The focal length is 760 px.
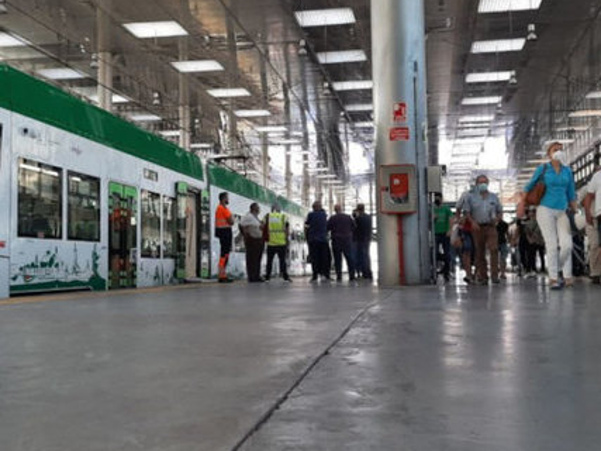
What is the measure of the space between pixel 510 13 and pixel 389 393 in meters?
17.7

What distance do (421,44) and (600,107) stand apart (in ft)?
69.0

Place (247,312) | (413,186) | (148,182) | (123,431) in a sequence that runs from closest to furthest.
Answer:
(123,431)
(247,312)
(413,186)
(148,182)

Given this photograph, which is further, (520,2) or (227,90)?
(227,90)

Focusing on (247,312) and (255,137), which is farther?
(255,137)

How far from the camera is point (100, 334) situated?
3.70 metres

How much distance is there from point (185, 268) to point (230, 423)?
542 inches

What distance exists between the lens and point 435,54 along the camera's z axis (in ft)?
70.2

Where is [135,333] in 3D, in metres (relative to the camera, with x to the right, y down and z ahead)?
(-0.83, 0.54, 3.77)

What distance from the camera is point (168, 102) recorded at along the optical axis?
26330 millimetres

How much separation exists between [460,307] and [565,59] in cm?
1896

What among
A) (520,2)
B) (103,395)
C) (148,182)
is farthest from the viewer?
(520,2)

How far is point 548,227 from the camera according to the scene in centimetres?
854

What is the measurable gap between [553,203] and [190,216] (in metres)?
9.09

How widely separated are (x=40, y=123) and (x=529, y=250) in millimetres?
10646

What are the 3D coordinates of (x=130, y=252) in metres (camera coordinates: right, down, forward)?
(-2.82, 0.45, 12.38)

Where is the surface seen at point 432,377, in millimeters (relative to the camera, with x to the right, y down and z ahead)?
(407, 468, 2390)

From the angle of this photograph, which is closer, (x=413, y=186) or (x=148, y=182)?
(x=413, y=186)

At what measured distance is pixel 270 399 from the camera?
6.62ft

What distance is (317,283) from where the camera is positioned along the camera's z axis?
39.4 ft

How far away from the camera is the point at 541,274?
17.6 metres

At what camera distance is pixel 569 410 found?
1905 millimetres

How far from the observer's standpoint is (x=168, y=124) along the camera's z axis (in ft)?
99.1
